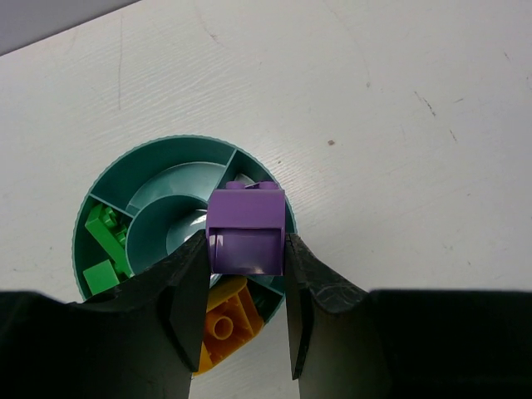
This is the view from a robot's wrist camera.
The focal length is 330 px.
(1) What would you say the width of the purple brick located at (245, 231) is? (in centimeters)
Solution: I'd estimate 3.4 cm.
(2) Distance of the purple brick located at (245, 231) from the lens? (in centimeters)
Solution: Its depth is about 14.3 cm.
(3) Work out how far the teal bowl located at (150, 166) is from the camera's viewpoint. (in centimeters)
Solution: Its depth is about 25.6 cm.
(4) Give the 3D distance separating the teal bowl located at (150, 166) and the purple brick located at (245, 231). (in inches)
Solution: Around 5.7 in.
